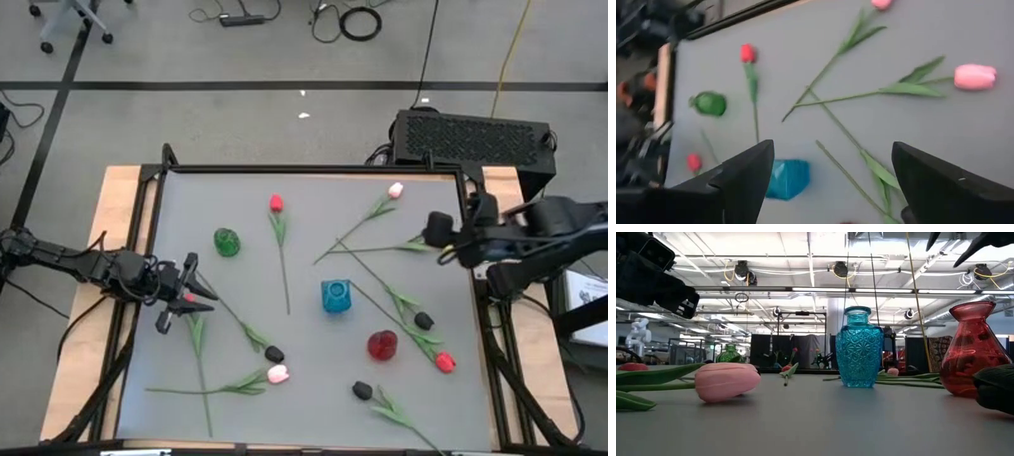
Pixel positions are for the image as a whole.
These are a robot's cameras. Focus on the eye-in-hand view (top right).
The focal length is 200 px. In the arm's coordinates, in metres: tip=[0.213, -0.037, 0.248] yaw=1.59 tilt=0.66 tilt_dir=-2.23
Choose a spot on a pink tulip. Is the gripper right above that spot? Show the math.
Pink tulip: at (975, 76)
Where the gripper would land: (904, 129)
Gap right in the image ~ 0.094 m
Gap up in the image ~ 0.076 m
Image right, in the arm's axes = (cos(yaw), sin(yaw)) = (cos(1.59), sin(1.59)) = (-0.019, 1.000)
Image up, in the arm's axes = (-sin(yaw), cos(yaw)) = (-1.000, -0.019)
Move = gap right * image right + gap up * image up = 0.094 * (-0.019, 1.000) + 0.076 * (-1.000, -0.019) = (-0.078, 0.093) m
New position = tip + move = (0.213, -0.037) + (-0.078, 0.093) = (0.135, 0.056) m
Length of the move = sqrt((-0.078)**2 + 0.093**2) = 0.121 m
Lined up (within 0.02 m)? 0.121 >= 0.02, so no
